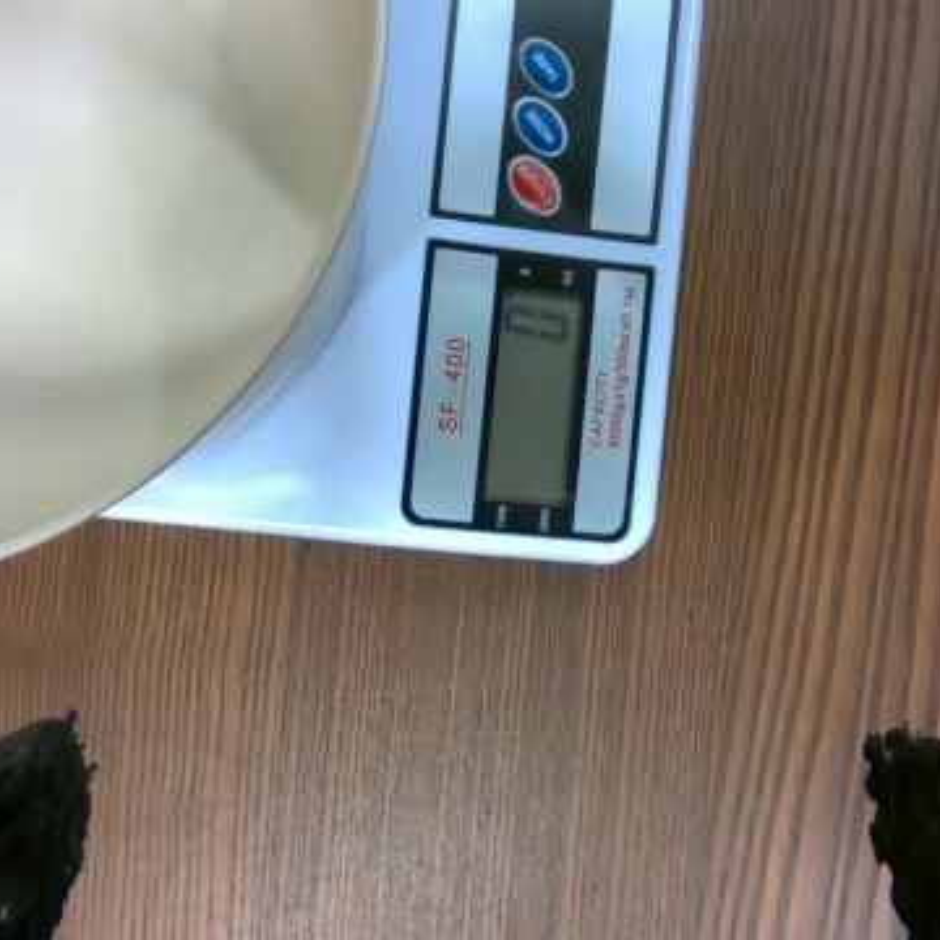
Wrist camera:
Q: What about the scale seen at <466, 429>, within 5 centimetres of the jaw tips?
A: no
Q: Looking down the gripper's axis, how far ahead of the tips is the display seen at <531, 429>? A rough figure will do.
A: about 12 centimetres
